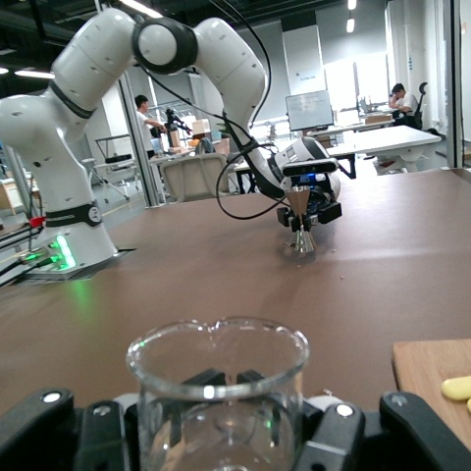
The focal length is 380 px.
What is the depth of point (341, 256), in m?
0.703
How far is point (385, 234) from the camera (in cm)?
78.1
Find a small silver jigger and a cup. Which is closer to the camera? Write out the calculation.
Small silver jigger: at (296, 195), depth ≈ 68.5 cm
Cup: at (221, 402), depth ≈ 10.7 cm
Depths: 10.7 < 68.5
Answer: cup
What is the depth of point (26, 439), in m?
0.089
